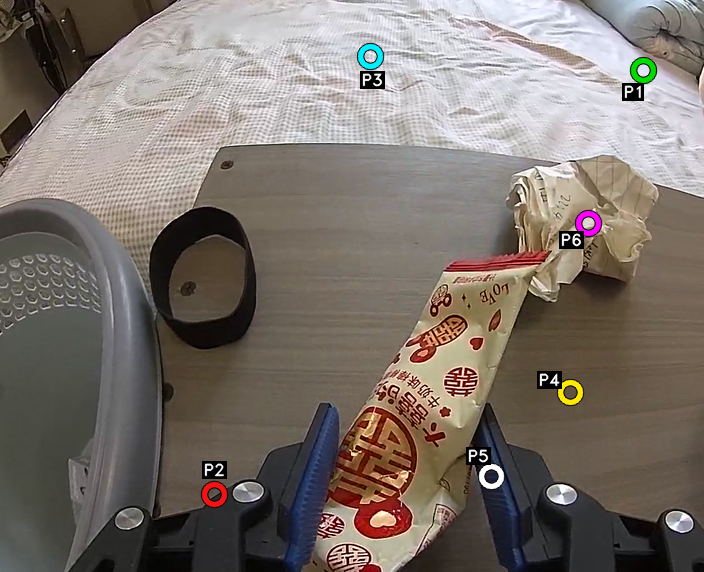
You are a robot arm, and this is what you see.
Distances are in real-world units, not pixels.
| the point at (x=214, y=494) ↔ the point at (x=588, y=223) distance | 18.2 centimetres |
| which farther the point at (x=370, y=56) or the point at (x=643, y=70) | the point at (x=643, y=70) |
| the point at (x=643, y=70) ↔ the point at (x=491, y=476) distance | 99.7 centimetres |
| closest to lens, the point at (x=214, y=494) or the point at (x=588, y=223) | the point at (x=214, y=494) |
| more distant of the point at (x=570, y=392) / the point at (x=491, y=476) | the point at (x=570, y=392) |
